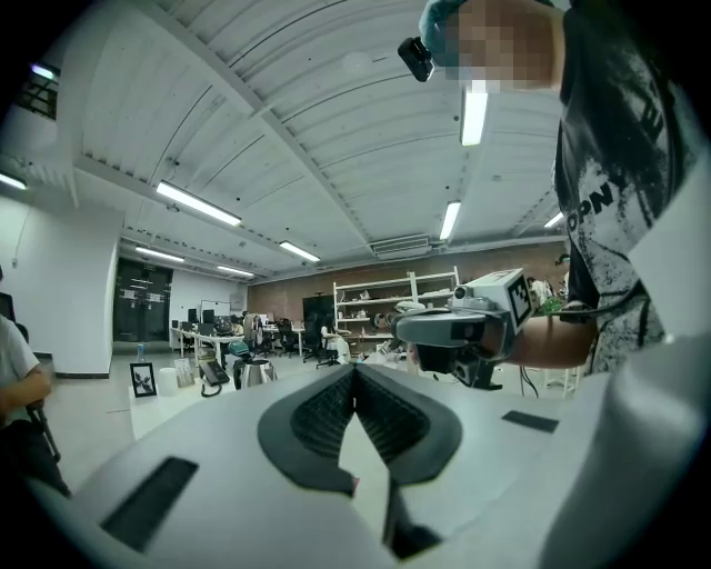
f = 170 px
the spot at pixel [327, 191] depth (from camera): 2.02 meters
the spot at pixel [210, 347] depth (from camera): 3.31 meters
the spot at pixel [333, 281] depth (from camera): 4.86 meters
the spot at pixel [226, 225] depth (from camera): 2.55 meters
the spot at pixel [490, 240] depth (from camera): 3.52 meters
the spot at pixel [257, 173] depth (from camera): 1.76 meters
the spot at pixel [207, 312] camera range: 2.80 meters
the spot at pixel [257, 173]–the spot at pixel [490, 240] distance: 5.06 meters
